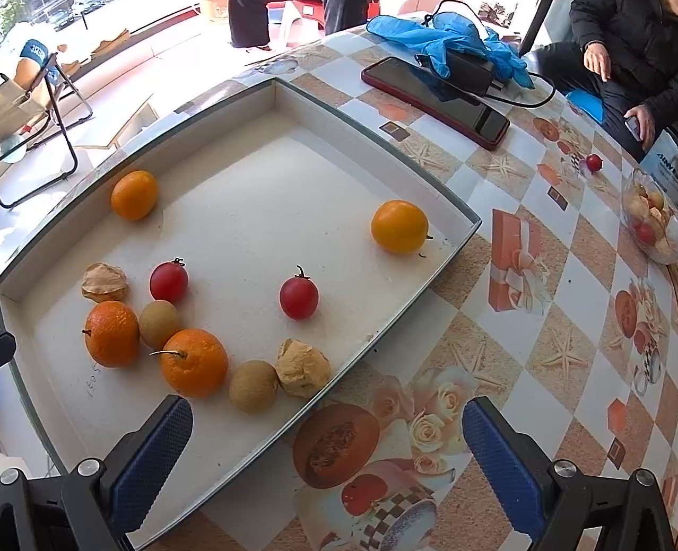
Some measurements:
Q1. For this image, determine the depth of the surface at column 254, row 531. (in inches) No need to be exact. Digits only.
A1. 5

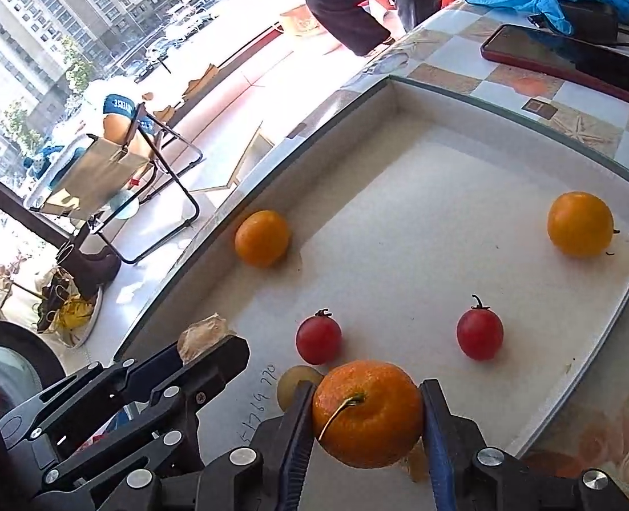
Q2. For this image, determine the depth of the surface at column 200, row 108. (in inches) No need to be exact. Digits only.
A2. 64

